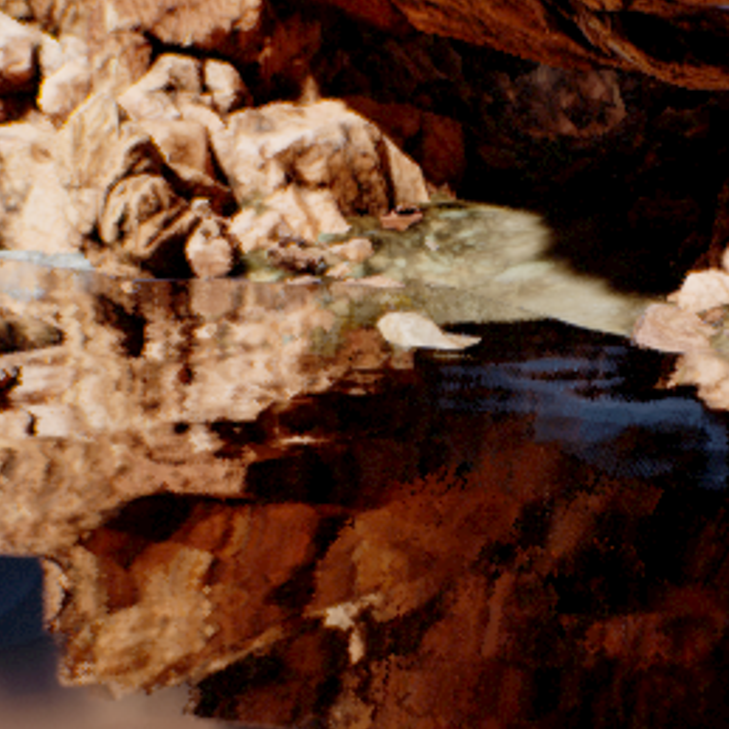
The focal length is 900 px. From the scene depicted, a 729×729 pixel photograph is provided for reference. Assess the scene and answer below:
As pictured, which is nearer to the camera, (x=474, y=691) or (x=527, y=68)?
(x=474, y=691)

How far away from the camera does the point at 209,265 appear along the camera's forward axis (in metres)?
48.2

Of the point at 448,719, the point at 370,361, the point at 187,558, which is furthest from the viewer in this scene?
the point at 370,361

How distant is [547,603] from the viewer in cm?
1456

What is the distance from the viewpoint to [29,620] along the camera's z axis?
14.9 metres

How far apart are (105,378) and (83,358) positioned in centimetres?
275

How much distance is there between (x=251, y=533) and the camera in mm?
17830

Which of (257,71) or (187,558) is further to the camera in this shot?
(257,71)

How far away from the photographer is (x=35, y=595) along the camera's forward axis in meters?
15.7

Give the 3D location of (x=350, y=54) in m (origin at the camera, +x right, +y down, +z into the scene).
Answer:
(-0.25, -21.38, 67.16)

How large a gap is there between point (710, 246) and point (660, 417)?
17026mm

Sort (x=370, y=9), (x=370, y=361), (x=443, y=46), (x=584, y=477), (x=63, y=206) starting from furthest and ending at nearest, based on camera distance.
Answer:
(x=443, y=46)
(x=370, y=9)
(x=63, y=206)
(x=370, y=361)
(x=584, y=477)

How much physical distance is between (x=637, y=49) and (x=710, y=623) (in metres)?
28.4

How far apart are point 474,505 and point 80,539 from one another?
751cm

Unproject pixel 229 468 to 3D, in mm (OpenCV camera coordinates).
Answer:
(-2870, 2458, 21390)

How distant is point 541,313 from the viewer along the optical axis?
41251mm

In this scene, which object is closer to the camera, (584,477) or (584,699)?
(584,699)

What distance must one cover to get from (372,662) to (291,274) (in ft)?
123

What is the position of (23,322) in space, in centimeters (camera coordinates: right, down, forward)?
(-1086, -118, 3328)

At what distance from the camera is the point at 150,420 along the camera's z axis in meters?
25.1

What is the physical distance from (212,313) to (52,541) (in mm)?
22559

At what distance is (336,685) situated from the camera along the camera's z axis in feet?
41.3

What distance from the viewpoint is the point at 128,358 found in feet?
104
